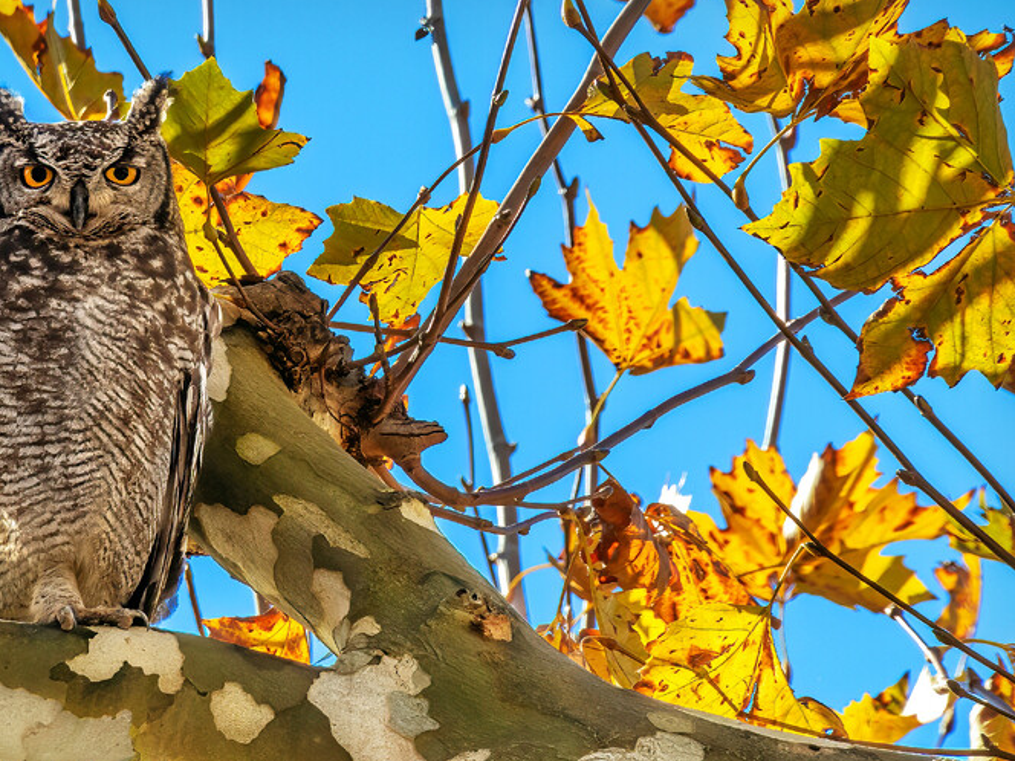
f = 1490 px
Input: What's the depth to the great horned owl at column 61, row 398?
a. 29 cm
b. 53 cm
c. 16 cm
d. 95 cm
Output: d
Input: Camera distance of the leaf with brown spots at column 830, row 518?
a. 74 cm
b. 104 cm
Output: b
Input: Tell me how far into the scene the spot at pixel column 603, row 703 sits, measured from the camera.
a. 116 cm
b. 80 cm
Output: b
Input: What's the range from the camera to the spot at pixel column 410, row 657?
a. 129 cm
b. 83 cm
c. 200 cm
Output: b
Input: distance from camera to the spot at pixel column 794, row 225?
a. 157 cm
b. 327 cm
c. 76 cm
Output: c
Input: Is the spot at pixel column 434, row 758 in excess of 100 cm from the lens?
a. No
b. Yes
Output: a
Input: Measure the leaf with brown spots at column 830, row 518 to the great horned owl at column 61, row 398, straight line.
a. 10 cm
b. 53 cm
c. 30 cm
d. 17 cm
Output: b
